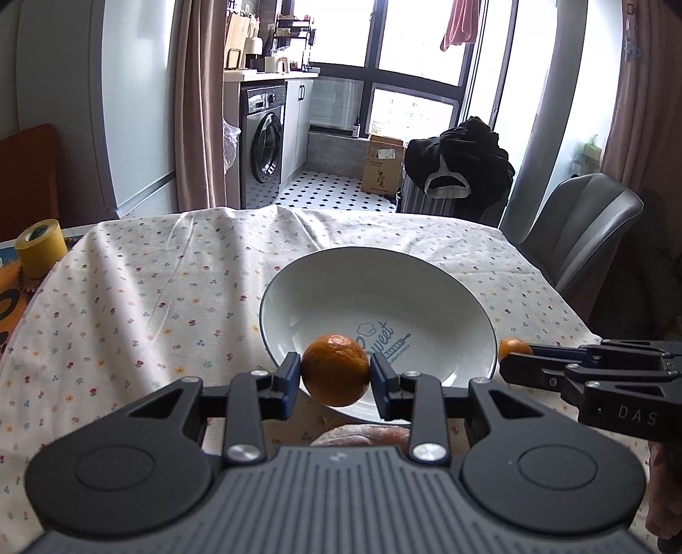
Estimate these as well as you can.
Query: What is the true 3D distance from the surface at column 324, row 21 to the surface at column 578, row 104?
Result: 226.7 cm
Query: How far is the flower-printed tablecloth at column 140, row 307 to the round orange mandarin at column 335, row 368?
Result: 24.7 cm
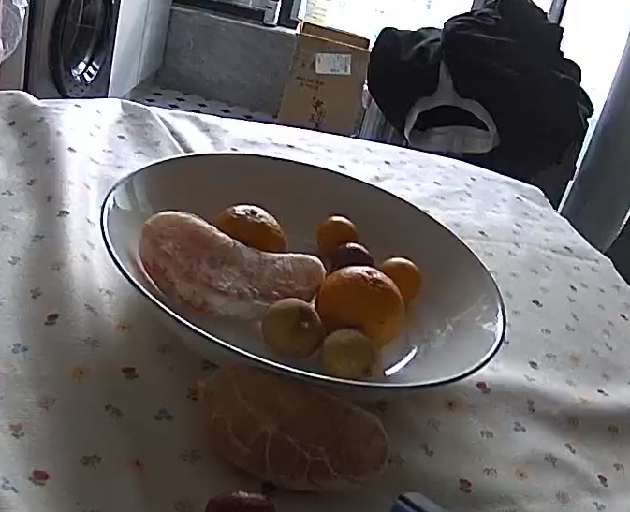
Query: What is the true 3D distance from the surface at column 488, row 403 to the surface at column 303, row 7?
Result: 278.7 cm
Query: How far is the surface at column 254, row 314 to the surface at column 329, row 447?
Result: 8.9 cm
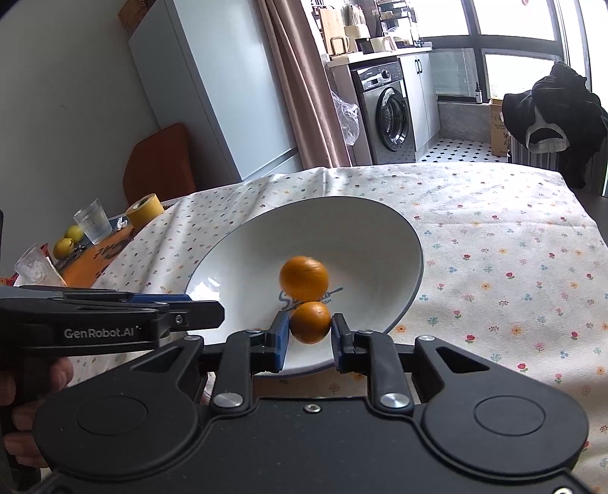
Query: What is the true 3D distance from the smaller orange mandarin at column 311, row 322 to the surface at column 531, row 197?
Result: 31.9 cm
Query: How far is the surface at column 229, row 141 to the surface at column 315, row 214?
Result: 80.6 cm
